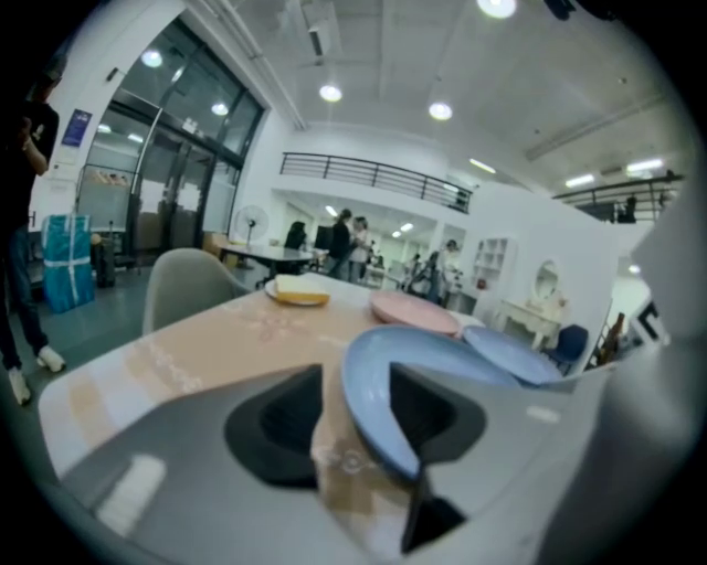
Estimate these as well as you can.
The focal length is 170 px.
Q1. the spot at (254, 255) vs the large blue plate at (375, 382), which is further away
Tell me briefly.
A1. It's the spot at (254, 255).

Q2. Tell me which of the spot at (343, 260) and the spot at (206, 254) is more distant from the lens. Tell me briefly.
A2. The spot at (343, 260) is farther.

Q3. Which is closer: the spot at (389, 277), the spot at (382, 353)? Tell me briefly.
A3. That's the spot at (382, 353).

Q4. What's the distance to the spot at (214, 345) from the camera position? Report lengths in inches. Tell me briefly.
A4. I'd estimate 6.3 in.

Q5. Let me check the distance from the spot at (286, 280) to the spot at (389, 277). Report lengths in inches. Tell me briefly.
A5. That's roughly 157.5 in.

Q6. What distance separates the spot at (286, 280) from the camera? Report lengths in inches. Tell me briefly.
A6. Maybe 14.7 in.

